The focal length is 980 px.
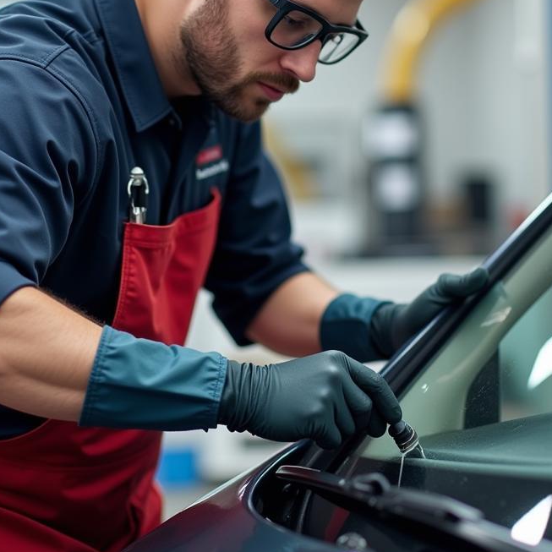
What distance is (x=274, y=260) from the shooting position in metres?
1.61

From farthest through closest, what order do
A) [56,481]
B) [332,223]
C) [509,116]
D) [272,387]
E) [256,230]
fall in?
[509,116]
[332,223]
[256,230]
[56,481]
[272,387]

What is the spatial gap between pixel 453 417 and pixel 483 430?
4 cm

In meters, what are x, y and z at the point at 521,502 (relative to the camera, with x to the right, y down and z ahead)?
(0.22, 0.20, 0.87)

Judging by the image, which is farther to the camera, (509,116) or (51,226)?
(509,116)

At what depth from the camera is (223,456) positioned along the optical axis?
3.96m

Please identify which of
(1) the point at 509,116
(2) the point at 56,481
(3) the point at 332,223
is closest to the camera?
(2) the point at 56,481

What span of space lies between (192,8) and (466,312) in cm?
53

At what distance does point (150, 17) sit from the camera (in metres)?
1.34

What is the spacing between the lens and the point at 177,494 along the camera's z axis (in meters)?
3.89

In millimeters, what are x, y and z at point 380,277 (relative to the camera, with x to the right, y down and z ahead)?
(455, 7, 4237)

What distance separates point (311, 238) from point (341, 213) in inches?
113

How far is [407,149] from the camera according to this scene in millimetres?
6230

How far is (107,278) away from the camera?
127cm

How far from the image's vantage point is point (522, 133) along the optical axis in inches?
342

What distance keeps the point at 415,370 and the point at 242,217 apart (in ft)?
1.75

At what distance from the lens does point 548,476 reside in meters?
0.89

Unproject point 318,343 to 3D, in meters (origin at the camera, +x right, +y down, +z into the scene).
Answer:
(0.07, 0.11, 1.55)

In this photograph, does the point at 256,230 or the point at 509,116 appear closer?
the point at 256,230

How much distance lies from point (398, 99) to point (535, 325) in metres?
5.92

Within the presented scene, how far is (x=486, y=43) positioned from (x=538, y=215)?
28.2 ft

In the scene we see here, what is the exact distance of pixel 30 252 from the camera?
3.25ft

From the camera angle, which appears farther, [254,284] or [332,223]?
[332,223]
